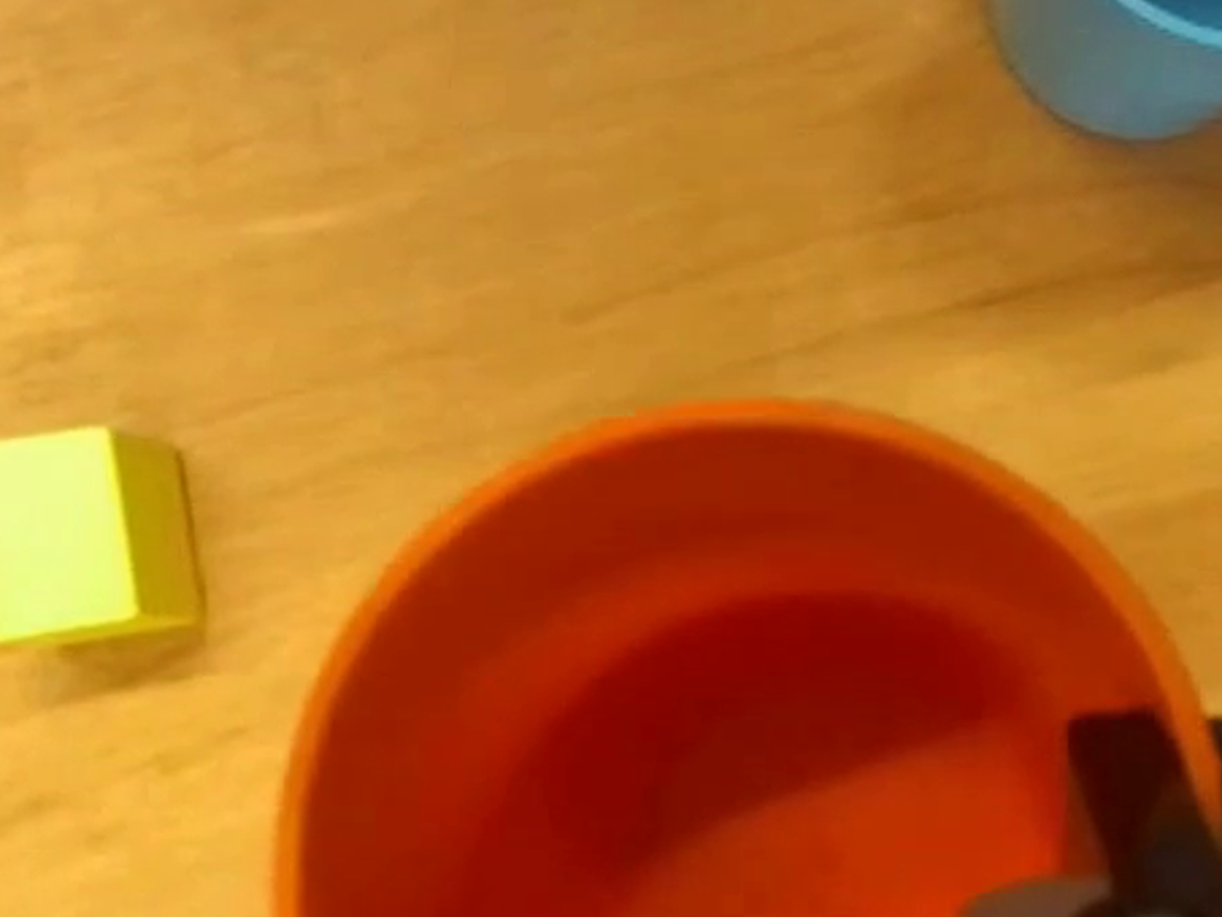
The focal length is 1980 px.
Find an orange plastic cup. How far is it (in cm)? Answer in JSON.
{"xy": [755, 750], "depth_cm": 21.9}
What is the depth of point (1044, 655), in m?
0.196
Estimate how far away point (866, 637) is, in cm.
21.0
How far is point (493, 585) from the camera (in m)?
0.175
